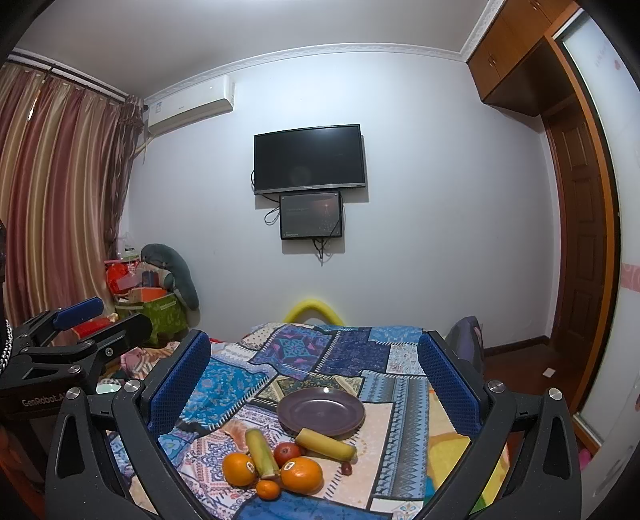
Can you tell if the surface at (422,245) is more than 2 metres away from the camera? Answer yes or no. Answer: no
What's the camera depth reading for the surface at (191,315)? Answer: The distance from the camera to the surface at (191,315) is 1.80 metres.
Give the depth of the surface at (421,196) relative to the camera. Answer: The range from the camera to the surface at (421,196) is 1.48 metres.
